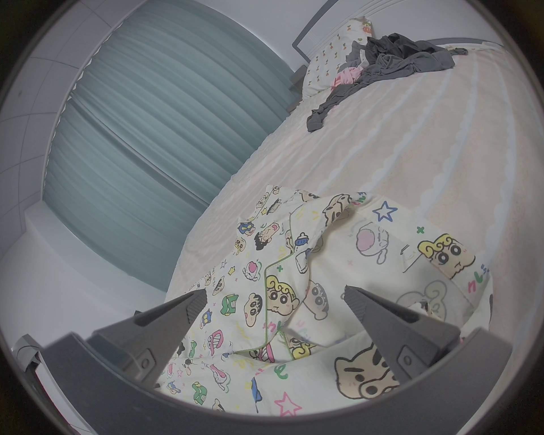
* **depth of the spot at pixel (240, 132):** 1307mm.
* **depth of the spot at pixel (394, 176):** 149mm.
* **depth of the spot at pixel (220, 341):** 192mm.
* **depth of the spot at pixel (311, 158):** 336mm.
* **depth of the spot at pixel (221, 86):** 1055mm.
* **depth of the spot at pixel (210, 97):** 1079mm.
